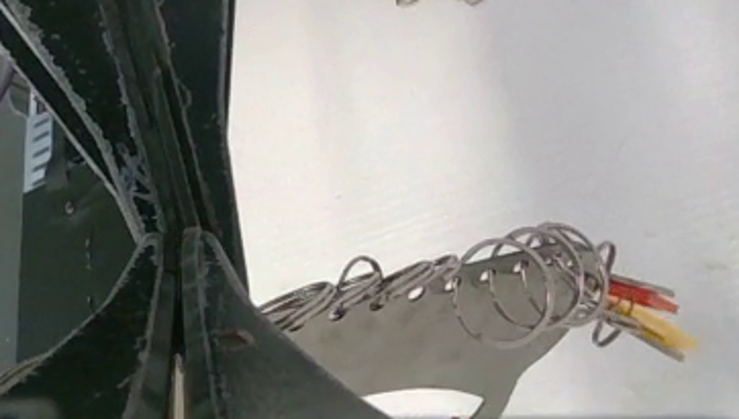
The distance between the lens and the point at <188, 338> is 0.10 meters.
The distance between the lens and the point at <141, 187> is 0.14 meters.
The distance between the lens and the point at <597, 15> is 0.40 meters.
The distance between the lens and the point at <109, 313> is 0.10 meters.
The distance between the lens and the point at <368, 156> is 0.44 meters.
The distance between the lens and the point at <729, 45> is 0.37 meters.
